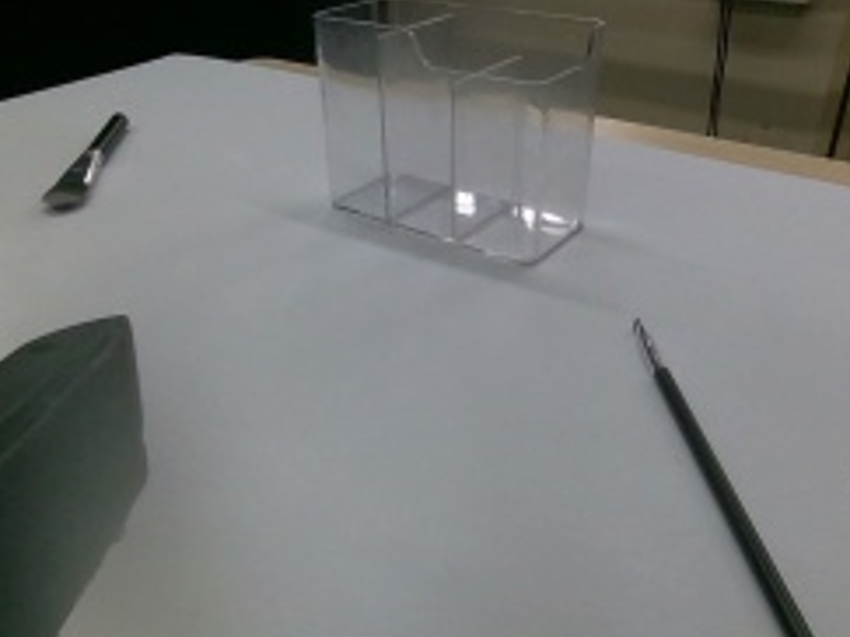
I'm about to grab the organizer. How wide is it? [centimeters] 13.1
